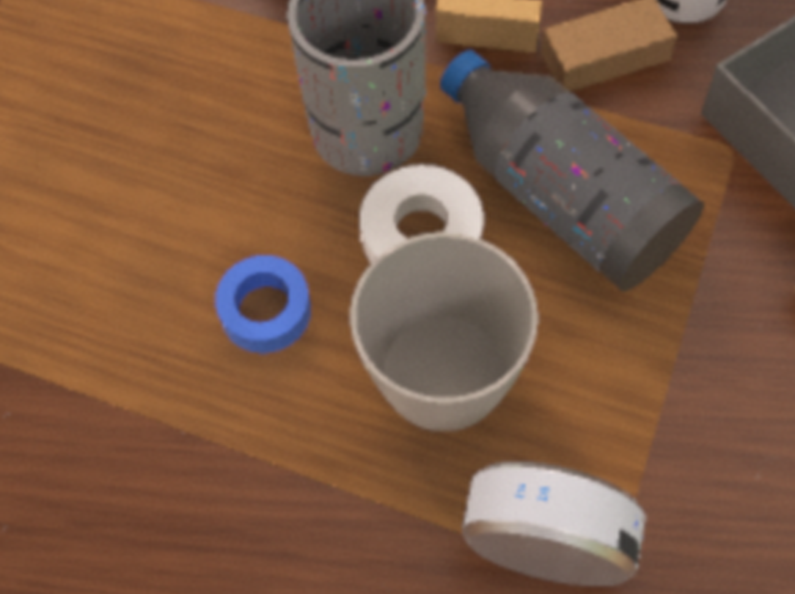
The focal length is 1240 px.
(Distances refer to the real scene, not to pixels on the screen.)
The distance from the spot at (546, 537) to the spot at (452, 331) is 16.1 centimeters.
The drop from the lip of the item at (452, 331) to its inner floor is 7.4 centimeters.
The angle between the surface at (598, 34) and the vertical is 90°.
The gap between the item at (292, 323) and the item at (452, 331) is 4.4 centimeters.
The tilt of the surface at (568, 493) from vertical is 86°.
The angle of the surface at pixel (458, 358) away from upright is 90°.
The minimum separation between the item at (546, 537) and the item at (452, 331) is 3.0 centimeters.
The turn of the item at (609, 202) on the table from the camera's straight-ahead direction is 38°.
